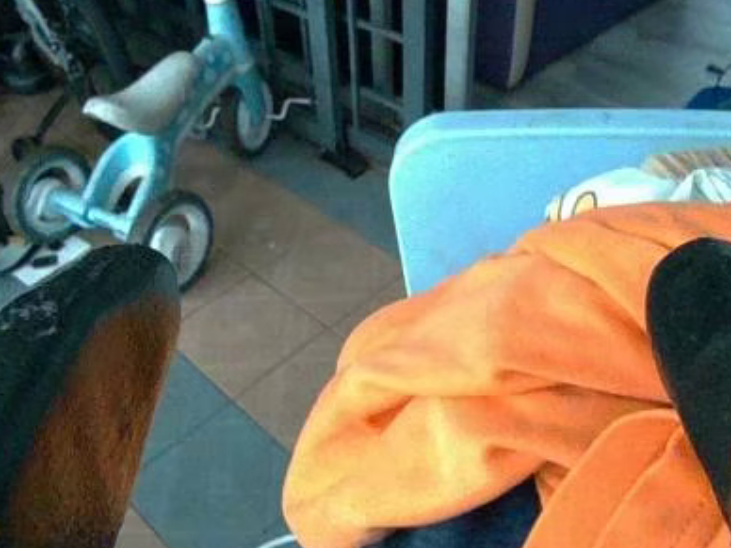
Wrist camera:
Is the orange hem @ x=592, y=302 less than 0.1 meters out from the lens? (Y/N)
N
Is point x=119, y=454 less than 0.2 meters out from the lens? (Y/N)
Y
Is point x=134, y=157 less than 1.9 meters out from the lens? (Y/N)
Y
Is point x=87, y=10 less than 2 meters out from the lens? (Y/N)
Y
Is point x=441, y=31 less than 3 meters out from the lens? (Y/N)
Y
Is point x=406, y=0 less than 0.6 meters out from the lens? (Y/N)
N
